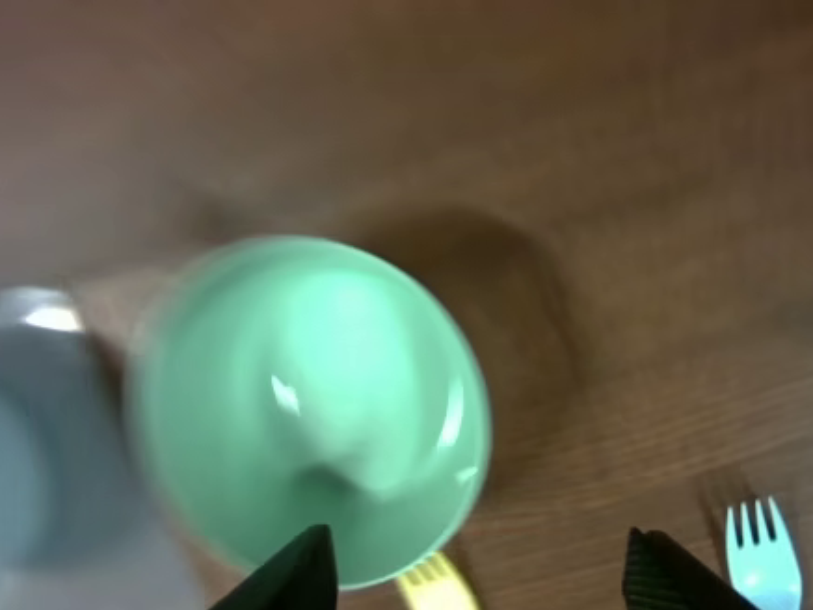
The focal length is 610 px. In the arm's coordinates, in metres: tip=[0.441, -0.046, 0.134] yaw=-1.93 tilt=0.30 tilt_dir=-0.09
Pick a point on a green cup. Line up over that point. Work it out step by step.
Green cup: pixel (309, 406)
Going straight down, the gripper lands at: (530, 371)
Error right in the picture ≈ -0.092 m
Error up in the picture ≈ -0.017 m
Picture right, in the arm's axes = (cos(yaw), sin(yaw)) = (cos(-1.93), sin(-1.93)) = (-0.352, -0.936)
Picture up, in the arm's axes = (-sin(yaw), cos(yaw)) = (0.936, -0.352)
Move = error right * picture right + error up * picture up = -0.092 * (-0.352, -0.936) + (-0.017) * (0.936, -0.352) = (0.016, 0.092) m
New position = tip + move = (0.441, -0.046) + (0.016, 0.092) = (0.457, 0.046) m
Distance to move = sqrt(0.016^2 + 0.092^2) = 0.093 m
Lined up to begin with (within 0.02 m)? 0.093 >= 0.02, so no
